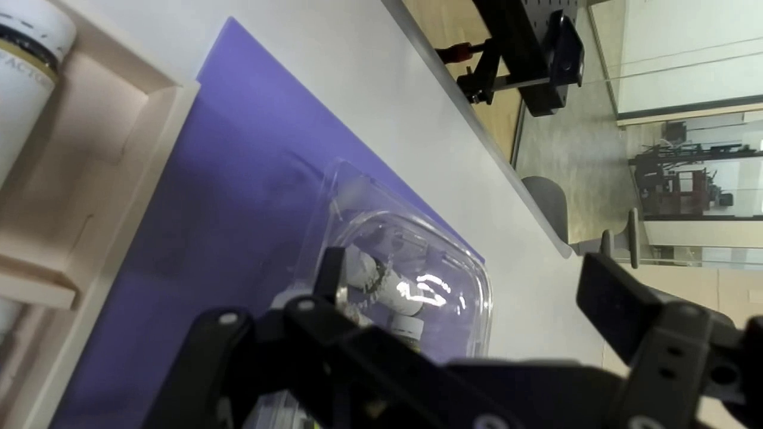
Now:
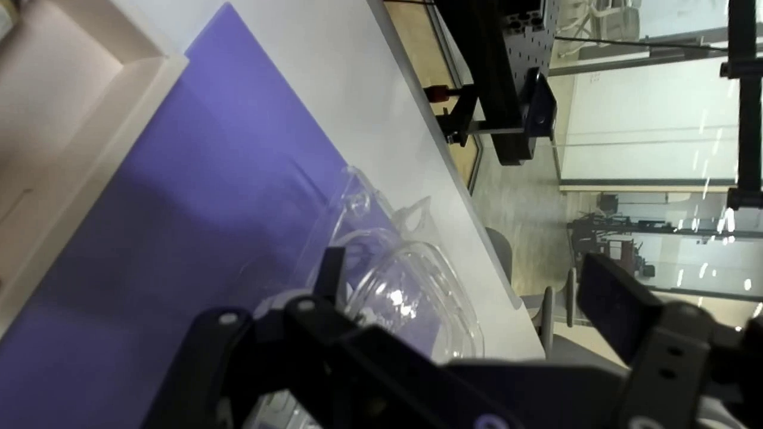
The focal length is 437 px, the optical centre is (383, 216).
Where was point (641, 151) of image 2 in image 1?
[708, 71]
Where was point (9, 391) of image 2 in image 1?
[105, 373]
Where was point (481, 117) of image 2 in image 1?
[506, 71]
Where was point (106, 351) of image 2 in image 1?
[173, 336]
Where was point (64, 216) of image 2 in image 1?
[119, 235]
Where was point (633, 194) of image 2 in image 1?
[703, 119]
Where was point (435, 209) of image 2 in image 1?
[465, 170]
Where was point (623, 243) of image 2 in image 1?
[695, 173]
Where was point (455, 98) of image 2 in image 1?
[478, 54]
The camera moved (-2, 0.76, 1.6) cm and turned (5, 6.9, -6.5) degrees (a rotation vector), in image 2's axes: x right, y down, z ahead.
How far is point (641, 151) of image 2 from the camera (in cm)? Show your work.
Match in image 1: (708, 71)
Lens distortion: small
Corrected for the turn = (708, 71) rotated by (-5, -6.9, 6.5) degrees = (638, 152)
Disparity in x = 638 - 641 = -3 px, too small to triangulate
Estimated depth ≈ 494.2 cm
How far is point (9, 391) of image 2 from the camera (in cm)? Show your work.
Match in image 1: (105, 373)
Lens distortion: small
Corrected for the turn = (105, 373) rotated by (-5, -6.9, 6.5) degrees = (-9, 395)
Disparity in x = -9 - 9 = -18 px
Pixels from centre = -9 - 383 = -392 px
Depth = (focal length * move right - pixels from centre * move ahead) / disparity = (437 * (-2) - (-392) * 1.6) / (-18) = (-874 - (-627.2)) / (-18) = -246.8 / (-18) = 13.7 cm
